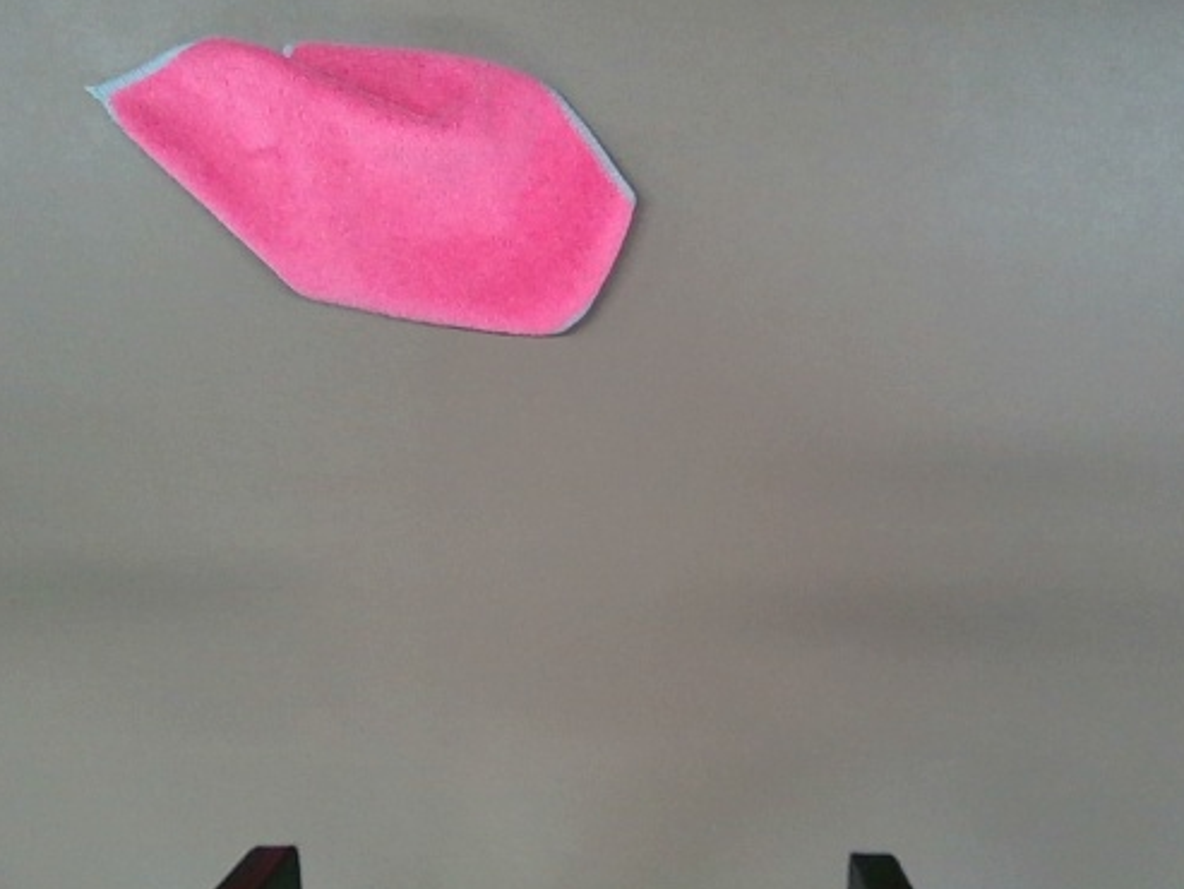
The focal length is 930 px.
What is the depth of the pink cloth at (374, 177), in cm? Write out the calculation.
Actual span ≈ 28.3 cm
Edge pixels: (128, 136), (630, 220)
Apparent span = √((630 − 128)² + (220 − 136)²) = 509 px
Distance from the camera = focal length × actual span ÷ apparent span = 930 × 28.3 ÷ 509 = 51.7 cm
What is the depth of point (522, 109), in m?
0.514
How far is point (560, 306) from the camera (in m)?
0.549
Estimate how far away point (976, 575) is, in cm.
61.7
